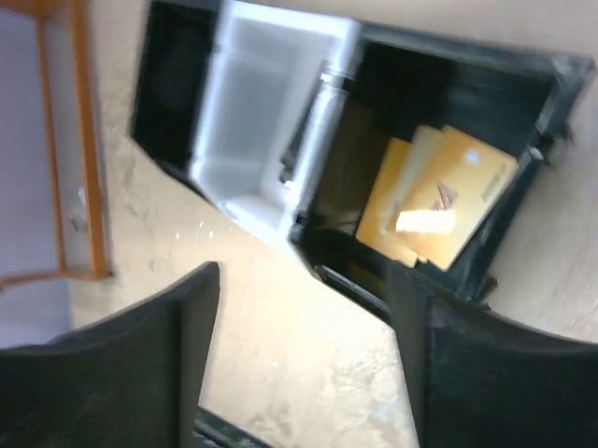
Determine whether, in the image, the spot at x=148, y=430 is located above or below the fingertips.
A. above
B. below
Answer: B
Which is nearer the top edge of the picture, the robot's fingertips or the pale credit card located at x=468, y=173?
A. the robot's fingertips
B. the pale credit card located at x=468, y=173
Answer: B
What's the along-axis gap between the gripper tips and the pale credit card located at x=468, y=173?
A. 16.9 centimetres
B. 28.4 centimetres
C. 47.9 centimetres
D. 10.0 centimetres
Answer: D
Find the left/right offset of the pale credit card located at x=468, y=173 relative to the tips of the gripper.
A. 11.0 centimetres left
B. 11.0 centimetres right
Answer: B
